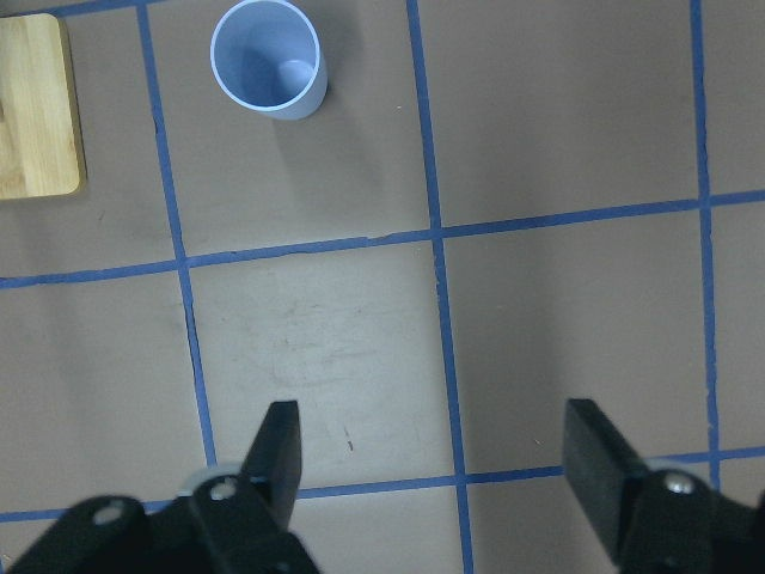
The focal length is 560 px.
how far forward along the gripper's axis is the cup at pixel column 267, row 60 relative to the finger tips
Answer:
Approx. 14.0 inches.
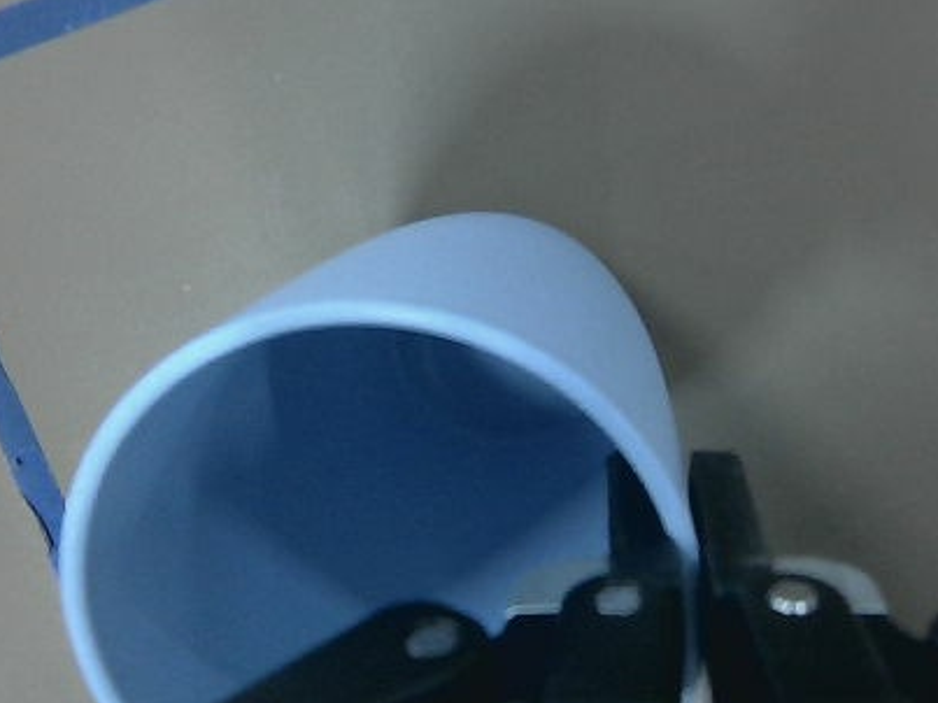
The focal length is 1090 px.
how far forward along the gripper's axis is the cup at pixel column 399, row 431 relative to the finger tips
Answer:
Approx. 2.4 inches.
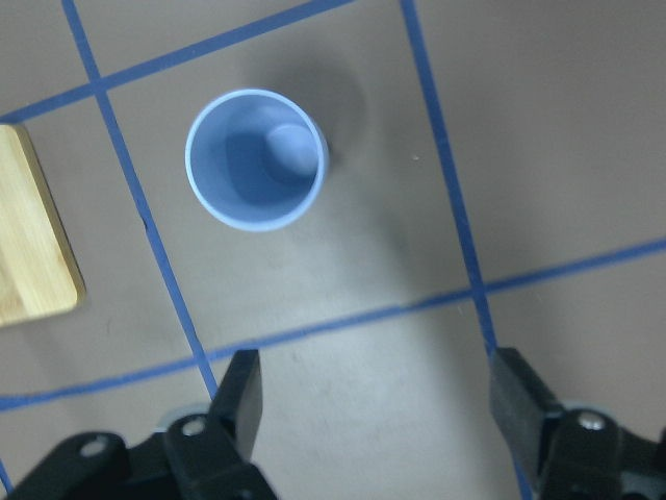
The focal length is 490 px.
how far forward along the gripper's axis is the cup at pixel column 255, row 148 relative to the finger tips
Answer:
Approx. 8.7 inches.
